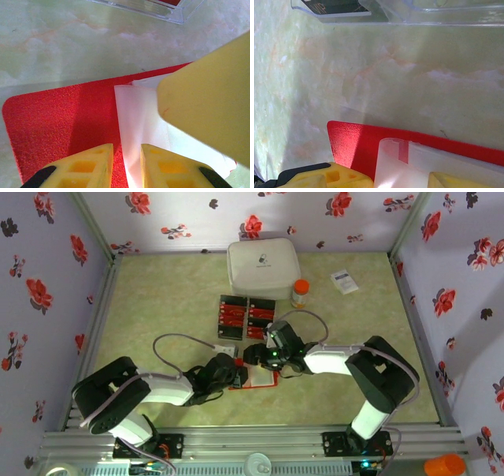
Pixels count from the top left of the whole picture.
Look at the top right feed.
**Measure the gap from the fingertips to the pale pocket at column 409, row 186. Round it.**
3cm.

